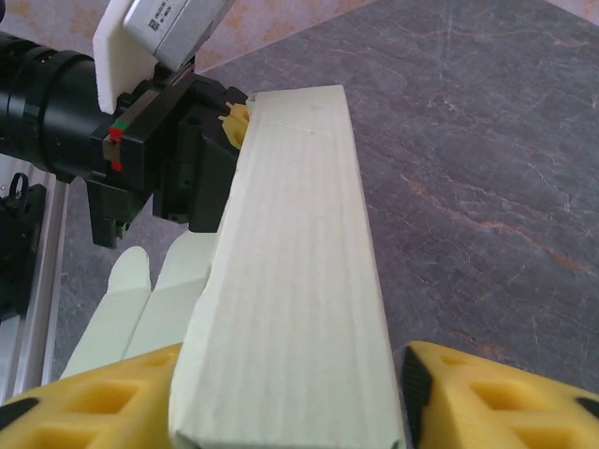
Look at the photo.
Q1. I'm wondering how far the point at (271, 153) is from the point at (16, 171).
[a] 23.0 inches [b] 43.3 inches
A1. a

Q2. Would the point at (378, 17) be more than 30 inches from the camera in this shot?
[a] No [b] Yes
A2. a

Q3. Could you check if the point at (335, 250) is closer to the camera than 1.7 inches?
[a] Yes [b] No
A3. b

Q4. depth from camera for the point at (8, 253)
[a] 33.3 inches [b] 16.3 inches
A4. b

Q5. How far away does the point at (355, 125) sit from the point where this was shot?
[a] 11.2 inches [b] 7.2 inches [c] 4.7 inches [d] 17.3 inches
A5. d

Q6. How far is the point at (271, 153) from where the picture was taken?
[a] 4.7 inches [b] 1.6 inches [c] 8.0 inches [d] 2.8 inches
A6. a

